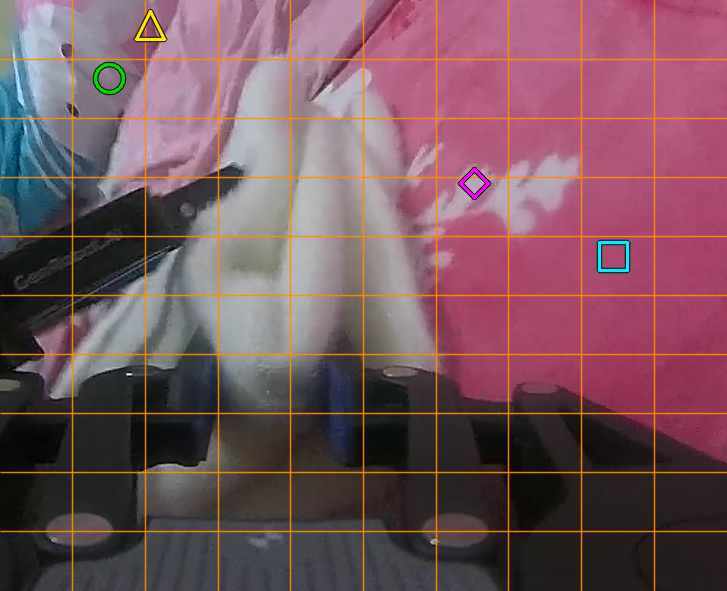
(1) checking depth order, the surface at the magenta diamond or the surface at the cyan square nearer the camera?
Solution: The surface at the cyan square is closer to the camera.
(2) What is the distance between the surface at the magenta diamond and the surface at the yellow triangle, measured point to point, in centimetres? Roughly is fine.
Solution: That's roughly 69 centimeters.
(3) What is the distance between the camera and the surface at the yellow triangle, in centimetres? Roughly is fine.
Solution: It's roughly 74 centimeters from the lens.
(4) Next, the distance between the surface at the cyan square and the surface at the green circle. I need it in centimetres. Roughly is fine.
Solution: roughly 81 centimeters
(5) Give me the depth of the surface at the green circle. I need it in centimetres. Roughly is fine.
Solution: 78 centimeters, roughly.
